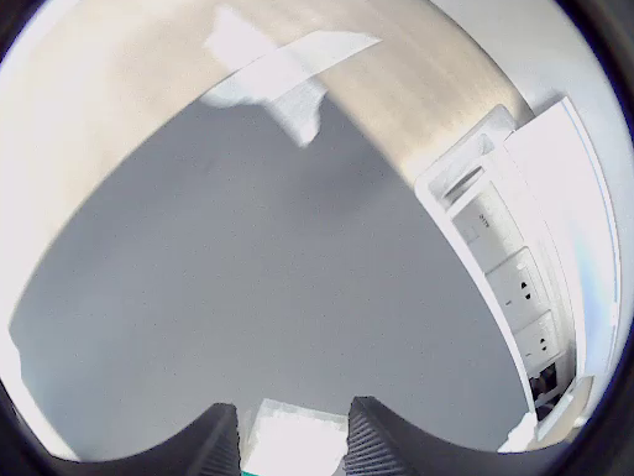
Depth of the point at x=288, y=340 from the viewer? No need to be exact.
~18 cm.
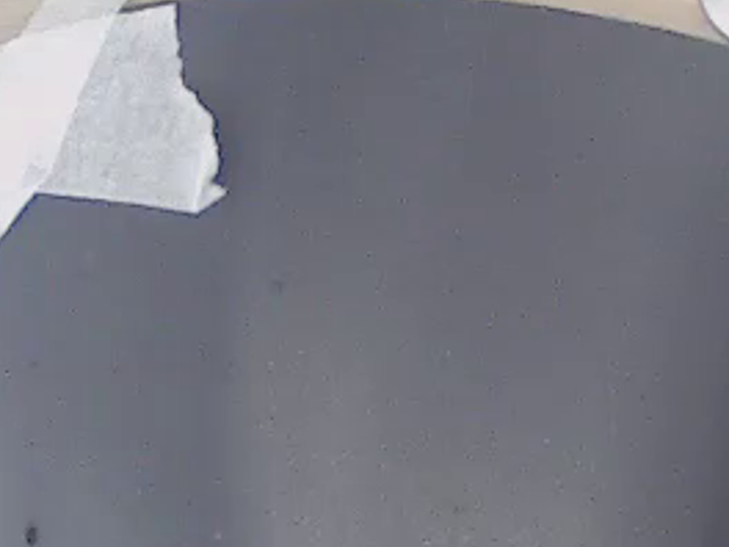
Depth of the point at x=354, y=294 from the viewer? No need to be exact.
~8 cm.
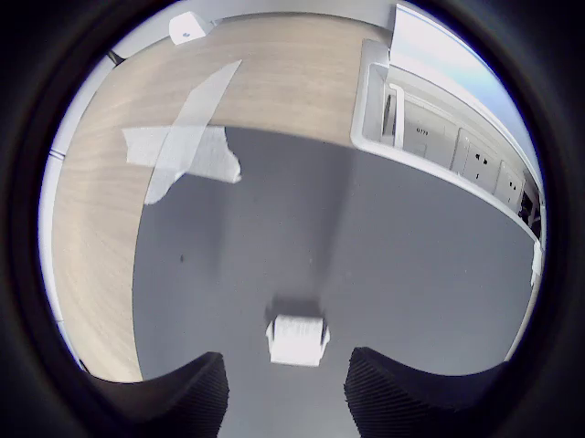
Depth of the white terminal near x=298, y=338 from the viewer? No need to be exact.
~11 cm.
